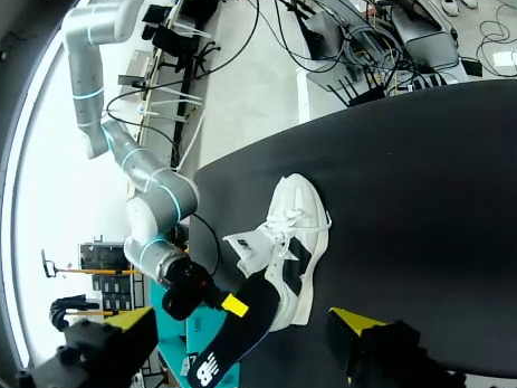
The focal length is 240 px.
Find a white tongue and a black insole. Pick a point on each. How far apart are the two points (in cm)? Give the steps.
White tongue: at (251, 245), depth ≈ 34.9 cm
Black insole: at (239, 334), depth ≈ 35.0 cm
Offset in the image plane ≈ 14.6 cm
Depth offset = 35.0 - 34.9 = 0.1 cm
Total distance = √(offset in the image plane² + depth offset²) = √(14.6² + 0.1²) = 14.6 cm
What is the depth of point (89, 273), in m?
2.231
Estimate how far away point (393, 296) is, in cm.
28.0
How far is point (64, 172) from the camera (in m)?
2.465
